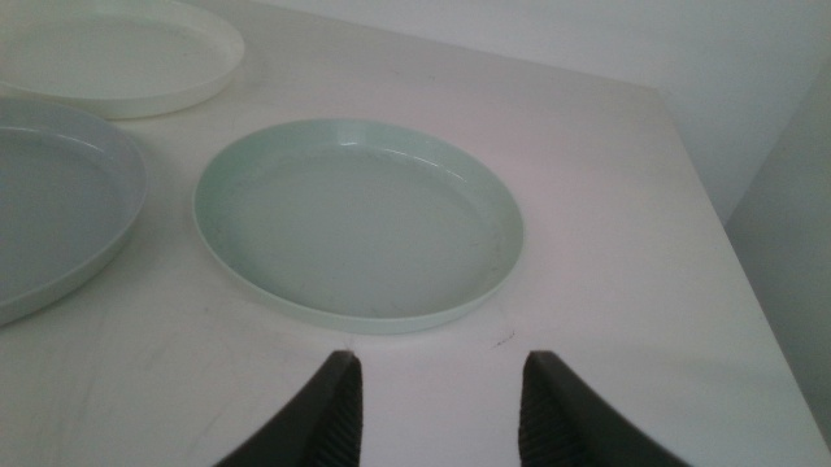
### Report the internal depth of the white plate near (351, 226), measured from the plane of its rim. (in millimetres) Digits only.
15

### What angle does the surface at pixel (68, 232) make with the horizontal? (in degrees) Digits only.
1

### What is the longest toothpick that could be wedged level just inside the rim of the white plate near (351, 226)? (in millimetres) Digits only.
180

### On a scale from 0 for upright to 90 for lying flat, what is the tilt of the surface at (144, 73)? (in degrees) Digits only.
89

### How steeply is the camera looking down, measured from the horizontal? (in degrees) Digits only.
39

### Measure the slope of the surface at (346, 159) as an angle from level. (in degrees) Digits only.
3

